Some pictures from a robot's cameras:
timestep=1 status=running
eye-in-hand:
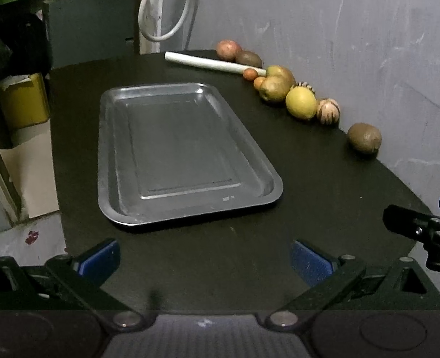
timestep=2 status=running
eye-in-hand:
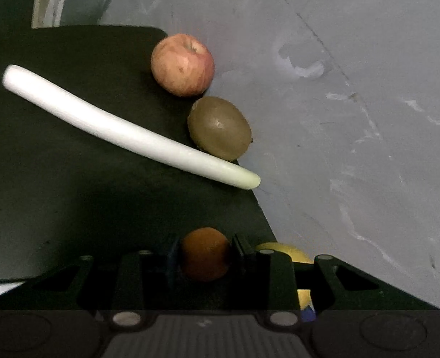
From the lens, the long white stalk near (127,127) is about 19.9 centimetres away.
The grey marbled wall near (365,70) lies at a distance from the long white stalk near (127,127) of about 18.9 centimetres.
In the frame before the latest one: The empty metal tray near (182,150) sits 35.8 centimetres from the camera.
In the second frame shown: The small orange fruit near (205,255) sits 15.2 centimetres from the camera.
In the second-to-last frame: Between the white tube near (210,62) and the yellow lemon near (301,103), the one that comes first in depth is the yellow lemon.
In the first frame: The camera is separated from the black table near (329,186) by 35.0 centimetres.
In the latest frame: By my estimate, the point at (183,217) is 22.4 centimetres from the camera.
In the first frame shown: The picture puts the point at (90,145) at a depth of 33.9 centimetres.
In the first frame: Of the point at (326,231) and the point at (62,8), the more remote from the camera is the point at (62,8).
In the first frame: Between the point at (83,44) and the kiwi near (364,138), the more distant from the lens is the point at (83,44).
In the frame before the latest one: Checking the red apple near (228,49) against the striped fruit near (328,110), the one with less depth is the striped fruit.
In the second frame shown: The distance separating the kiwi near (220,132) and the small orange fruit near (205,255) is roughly 11.8 centimetres.
